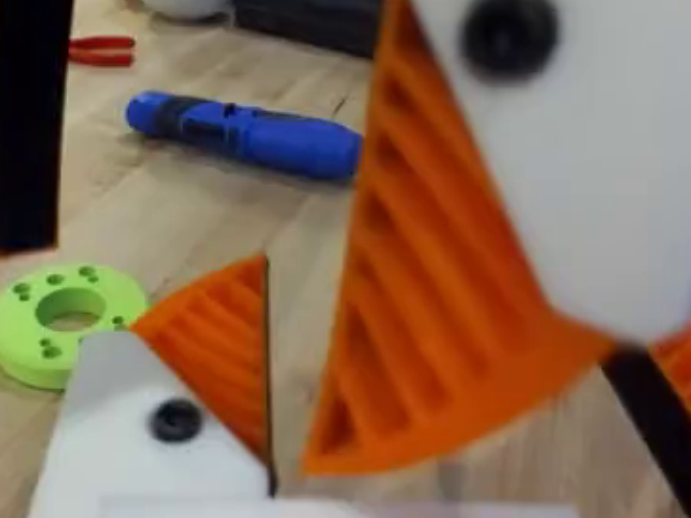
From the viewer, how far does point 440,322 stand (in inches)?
4.09

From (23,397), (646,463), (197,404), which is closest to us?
(197,404)

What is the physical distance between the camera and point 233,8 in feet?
2.769

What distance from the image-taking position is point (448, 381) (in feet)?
0.347

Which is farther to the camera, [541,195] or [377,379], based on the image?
[377,379]

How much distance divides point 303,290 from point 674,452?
30.0cm

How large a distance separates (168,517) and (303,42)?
0.801 m

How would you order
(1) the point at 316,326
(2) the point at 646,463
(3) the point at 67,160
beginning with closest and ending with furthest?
(2) the point at 646,463, (1) the point at 316,326, (3) the point at 67,160

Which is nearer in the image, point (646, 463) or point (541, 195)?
point (541, 195)

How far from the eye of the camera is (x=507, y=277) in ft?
0.305

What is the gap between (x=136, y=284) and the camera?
396 millimetres

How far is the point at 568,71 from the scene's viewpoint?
72 millimetres

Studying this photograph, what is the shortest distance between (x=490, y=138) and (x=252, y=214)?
44.4 centimetres

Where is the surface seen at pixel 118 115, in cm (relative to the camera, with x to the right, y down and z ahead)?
(-20.7, -13.2, 61.3)

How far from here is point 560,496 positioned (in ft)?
1.159

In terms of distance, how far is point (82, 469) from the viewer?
94mm

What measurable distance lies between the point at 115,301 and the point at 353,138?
24.4 centimetres

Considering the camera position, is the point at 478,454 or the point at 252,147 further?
the point at 252,147

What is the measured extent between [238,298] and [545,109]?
81 mm

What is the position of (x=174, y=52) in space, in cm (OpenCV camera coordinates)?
(-19.1, -23.1, 75.5)

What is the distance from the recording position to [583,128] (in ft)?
0.241

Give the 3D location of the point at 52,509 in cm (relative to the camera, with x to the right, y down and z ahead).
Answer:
(-3.9, 3.3, 8.8)
